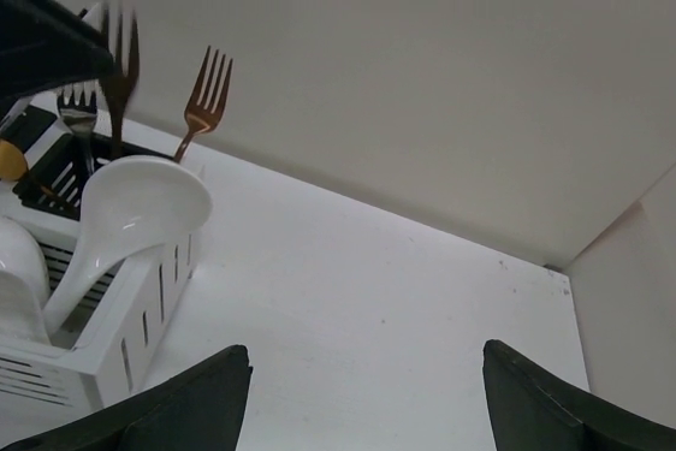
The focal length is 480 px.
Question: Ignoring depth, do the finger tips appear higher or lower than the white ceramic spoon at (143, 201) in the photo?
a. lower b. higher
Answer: a. lower

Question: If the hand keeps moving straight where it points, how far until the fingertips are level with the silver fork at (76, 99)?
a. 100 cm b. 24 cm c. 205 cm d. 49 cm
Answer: b. 24 cm

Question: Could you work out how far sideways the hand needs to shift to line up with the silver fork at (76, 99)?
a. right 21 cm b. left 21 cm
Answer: b. left 21 cm

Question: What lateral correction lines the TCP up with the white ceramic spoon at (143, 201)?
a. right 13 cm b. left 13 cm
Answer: b. left 13 cm

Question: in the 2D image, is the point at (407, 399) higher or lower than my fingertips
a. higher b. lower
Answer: b. lower

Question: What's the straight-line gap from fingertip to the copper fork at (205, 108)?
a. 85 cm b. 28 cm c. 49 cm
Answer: b. 28 cm

